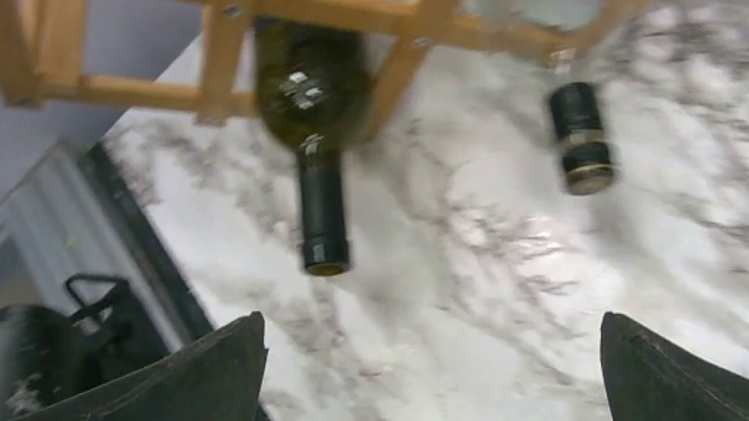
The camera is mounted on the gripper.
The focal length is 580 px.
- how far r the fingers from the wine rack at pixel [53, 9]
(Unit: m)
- 0.347m
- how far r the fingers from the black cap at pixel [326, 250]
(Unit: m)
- 0.183m
